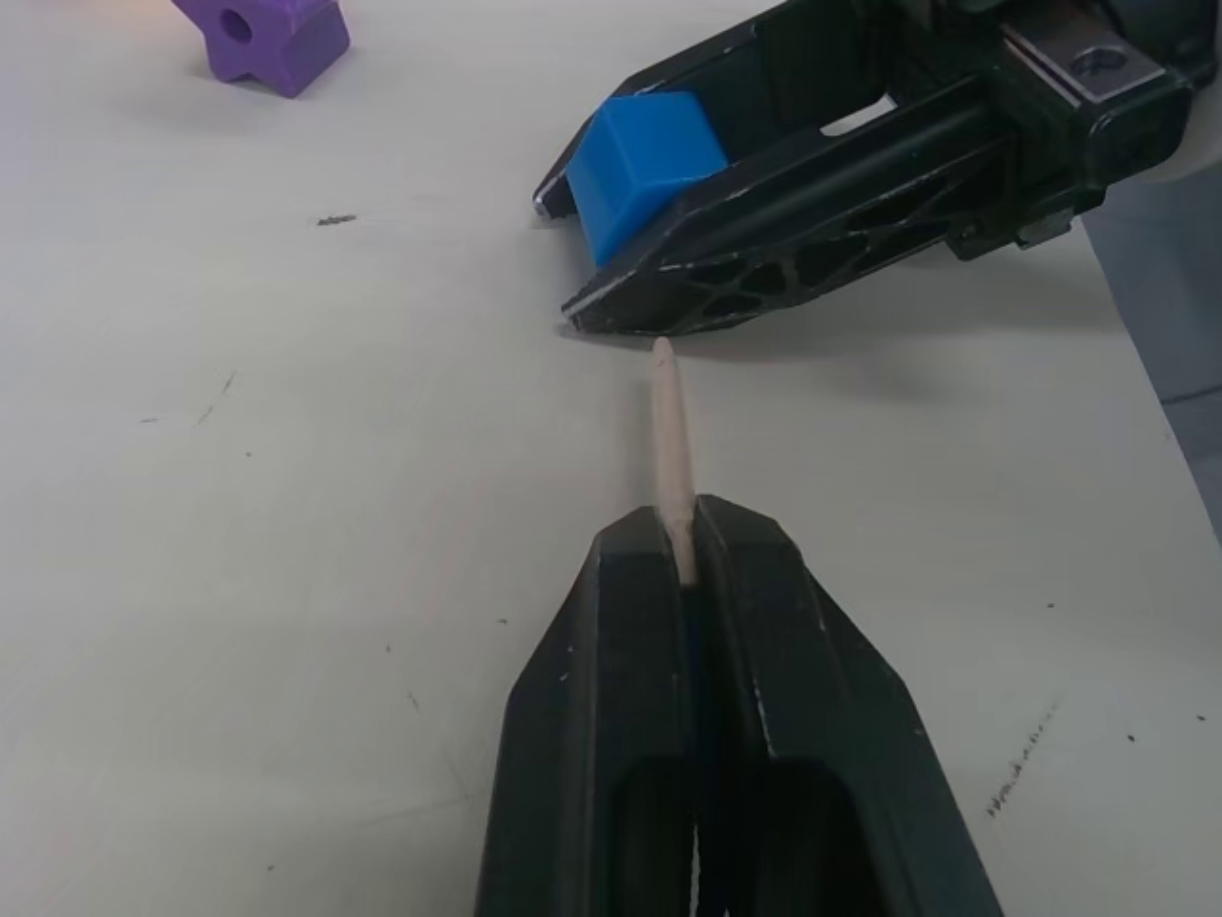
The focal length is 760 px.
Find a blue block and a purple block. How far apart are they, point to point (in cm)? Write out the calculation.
Blue block: pixel (652, 144), depth ≈ 12.8 cm
Purple block: pixel (281, 42), depth ≈ 17.2 cm
Difference in the image plane ≈ 9.3 cm
Depth difference = 17.2 - 12.8 = 4.4 cm
Distance = sqrt(difference in the image plane^2 + depth difference^2) = sqrt(9.3^2 + 4.4^2) = 10.3 cm
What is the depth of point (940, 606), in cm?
11.3
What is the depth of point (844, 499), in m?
0.122
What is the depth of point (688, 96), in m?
0.139
